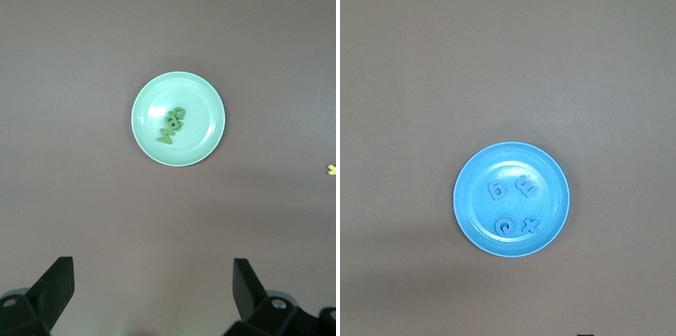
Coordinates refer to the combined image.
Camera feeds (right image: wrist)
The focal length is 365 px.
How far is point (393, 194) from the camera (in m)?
0.643
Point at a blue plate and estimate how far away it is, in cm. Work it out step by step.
Pixel: (473, 227)
Opposite edges: (452, 199), (570, 199)
Span in the image = 570 - 452 = 118 px
Physical span: about 19.9 cm
Distance = focal length * physical span / span in the image = 365 * 19.9 / 118 = 61.6 cm
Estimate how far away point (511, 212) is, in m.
0.640
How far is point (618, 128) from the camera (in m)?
0.621
